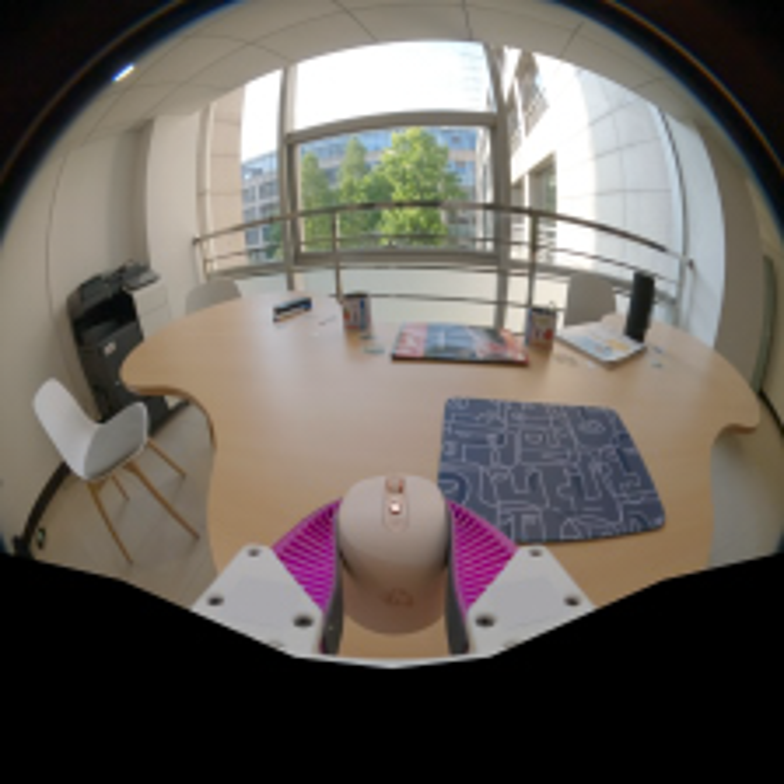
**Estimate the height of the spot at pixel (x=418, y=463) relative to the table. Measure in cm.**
0.0 cm

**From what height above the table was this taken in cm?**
26.6 cm

